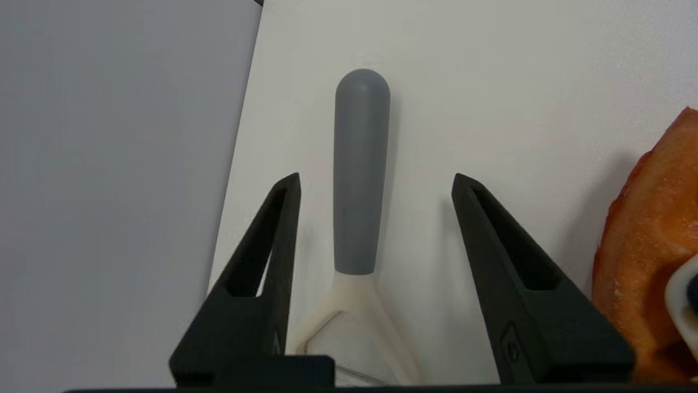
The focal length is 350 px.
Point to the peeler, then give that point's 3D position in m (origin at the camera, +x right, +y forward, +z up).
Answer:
(360, 174), at (0.003, 0.146, 0.011)

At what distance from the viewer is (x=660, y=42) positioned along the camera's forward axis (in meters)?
0.115

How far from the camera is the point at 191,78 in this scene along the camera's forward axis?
0.184 m

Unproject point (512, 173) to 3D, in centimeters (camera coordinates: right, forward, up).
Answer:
(6.2, 13.7, 1.1)

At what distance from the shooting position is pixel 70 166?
0.148m

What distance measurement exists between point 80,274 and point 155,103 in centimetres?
8.7

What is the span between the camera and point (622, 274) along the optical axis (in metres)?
0.085

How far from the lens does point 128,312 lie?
0.184 metres

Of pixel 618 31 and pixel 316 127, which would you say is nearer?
pixel 618 31

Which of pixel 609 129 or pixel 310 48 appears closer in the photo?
pixel 609 129

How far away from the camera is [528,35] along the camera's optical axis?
13.5 cm

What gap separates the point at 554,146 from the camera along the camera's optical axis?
0.130 meters

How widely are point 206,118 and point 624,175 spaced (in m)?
0.195

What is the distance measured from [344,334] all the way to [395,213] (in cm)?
6.5

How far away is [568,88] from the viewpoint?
12.8 cm

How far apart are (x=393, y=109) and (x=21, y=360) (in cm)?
19.5

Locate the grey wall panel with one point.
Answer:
(108, 191)

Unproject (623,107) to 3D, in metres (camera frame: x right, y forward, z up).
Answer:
(0.092, 0.120, 0.032)
